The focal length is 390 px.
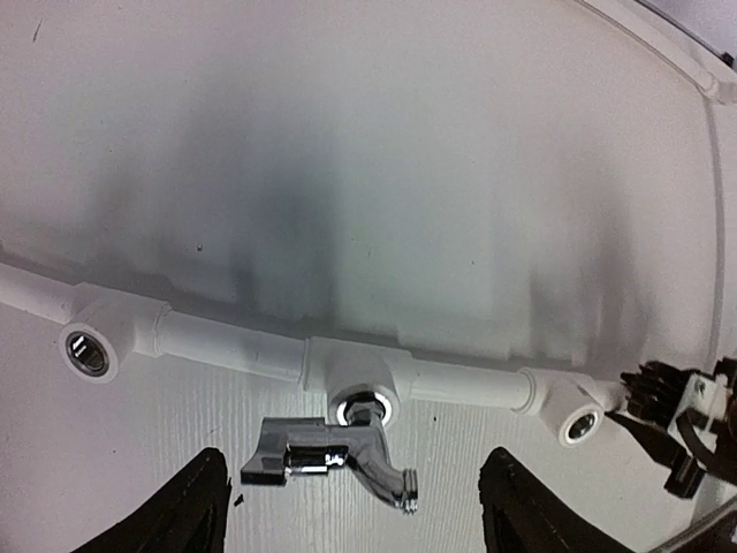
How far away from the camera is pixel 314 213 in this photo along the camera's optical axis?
24.9cm

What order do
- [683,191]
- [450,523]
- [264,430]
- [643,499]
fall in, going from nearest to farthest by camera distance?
[264,430]
[450,523]
[643,499]
[683,191]

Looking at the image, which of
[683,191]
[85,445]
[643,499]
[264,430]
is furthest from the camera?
[683,191]

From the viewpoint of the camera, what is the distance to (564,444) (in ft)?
0.701

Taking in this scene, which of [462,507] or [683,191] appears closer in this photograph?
[462,507]

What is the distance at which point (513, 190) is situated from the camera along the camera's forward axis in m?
0.277

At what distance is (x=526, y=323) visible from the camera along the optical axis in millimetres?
272

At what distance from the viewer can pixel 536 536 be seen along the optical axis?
6.0cm

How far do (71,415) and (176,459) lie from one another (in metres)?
0.082

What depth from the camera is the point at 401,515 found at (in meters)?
0.245

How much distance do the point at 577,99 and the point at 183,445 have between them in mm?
423

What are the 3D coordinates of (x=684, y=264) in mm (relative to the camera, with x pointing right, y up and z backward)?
(345, 5, -316)

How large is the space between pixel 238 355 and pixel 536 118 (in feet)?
0.941

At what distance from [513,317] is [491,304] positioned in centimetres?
2.1

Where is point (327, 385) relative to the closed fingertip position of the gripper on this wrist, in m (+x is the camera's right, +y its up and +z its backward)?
(-0.017, -0.011, -0.111)

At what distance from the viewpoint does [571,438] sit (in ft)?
0.703

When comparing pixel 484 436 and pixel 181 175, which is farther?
pixel 484 436

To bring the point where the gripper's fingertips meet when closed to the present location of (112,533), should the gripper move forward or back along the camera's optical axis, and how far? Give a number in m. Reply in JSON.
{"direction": "back", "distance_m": 0.043}

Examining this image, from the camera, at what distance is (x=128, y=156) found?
8.98 inches

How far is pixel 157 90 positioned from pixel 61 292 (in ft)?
0.498

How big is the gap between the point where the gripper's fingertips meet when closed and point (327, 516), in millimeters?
187

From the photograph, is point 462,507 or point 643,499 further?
point 643,499

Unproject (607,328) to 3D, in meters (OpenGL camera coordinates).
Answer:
(0.213, -0.051, -0.288)

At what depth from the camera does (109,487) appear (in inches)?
8.22

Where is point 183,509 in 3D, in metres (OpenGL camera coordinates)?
(-0.036, -0.050, -0.066)

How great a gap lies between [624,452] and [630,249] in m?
0.193

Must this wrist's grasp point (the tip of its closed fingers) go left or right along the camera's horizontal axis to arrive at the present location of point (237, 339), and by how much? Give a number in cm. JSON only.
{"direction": "left", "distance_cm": 6.9}
